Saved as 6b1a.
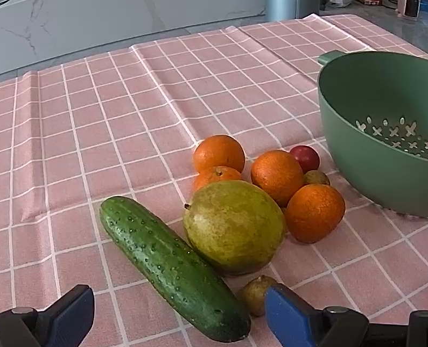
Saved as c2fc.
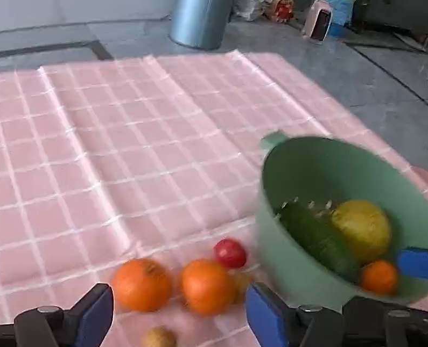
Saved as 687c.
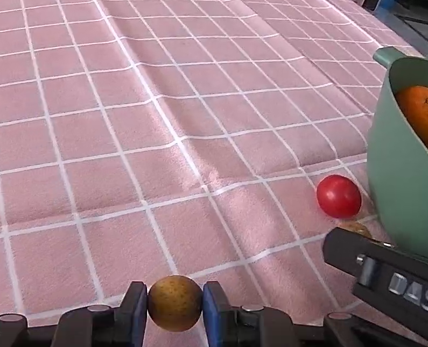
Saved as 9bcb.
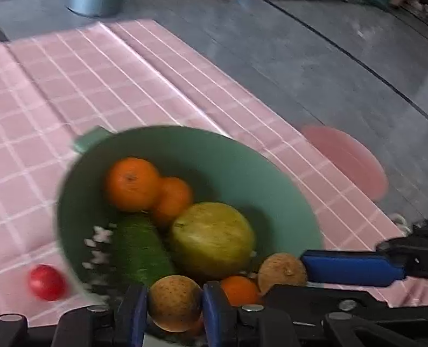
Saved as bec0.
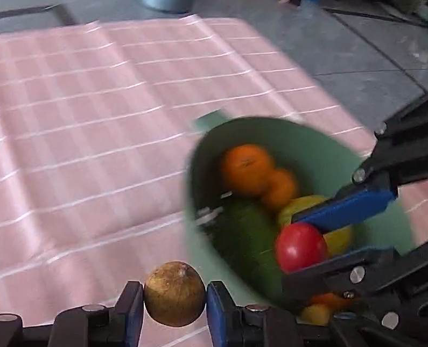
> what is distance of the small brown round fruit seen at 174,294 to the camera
~14.2 centimeters
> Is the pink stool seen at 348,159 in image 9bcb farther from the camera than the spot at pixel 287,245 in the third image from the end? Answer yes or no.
Yes
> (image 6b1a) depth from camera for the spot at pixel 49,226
~32.4 centimeters
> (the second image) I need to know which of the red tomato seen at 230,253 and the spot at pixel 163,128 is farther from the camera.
The spot at pixel 163,128
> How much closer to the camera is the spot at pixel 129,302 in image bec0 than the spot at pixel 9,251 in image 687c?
6.0 centimeters
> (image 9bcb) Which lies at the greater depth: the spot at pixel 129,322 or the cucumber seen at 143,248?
The cucumber seen at 143,248
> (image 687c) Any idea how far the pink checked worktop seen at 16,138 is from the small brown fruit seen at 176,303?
~16.3 centimeters
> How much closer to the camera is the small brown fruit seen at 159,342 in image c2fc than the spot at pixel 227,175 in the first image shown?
5.7 centimeters
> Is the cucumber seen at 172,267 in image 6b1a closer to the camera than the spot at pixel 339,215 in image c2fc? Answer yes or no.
Yes
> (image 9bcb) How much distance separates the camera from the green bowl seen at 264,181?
~34.4 centimeters
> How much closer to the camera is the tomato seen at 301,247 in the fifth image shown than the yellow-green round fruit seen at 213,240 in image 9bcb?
11.7 centimeters
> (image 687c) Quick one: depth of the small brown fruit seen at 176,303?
~13.5 centimeters
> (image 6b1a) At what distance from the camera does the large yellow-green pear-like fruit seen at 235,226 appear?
~25.0 centimeters
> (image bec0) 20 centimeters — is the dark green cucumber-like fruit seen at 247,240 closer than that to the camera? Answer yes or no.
No
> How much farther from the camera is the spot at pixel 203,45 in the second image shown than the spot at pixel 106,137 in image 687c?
144.8 centimeters
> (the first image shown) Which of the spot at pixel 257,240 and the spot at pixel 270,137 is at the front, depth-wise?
The spot at pixel 257,240
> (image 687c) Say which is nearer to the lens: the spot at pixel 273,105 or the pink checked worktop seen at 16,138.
The pink checked worktop seen at 16,138
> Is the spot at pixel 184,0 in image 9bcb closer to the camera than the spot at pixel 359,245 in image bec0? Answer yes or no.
No
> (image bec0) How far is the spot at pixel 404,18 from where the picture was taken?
~296.0 centimeters
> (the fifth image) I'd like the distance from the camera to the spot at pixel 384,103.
~160.9 centimeters
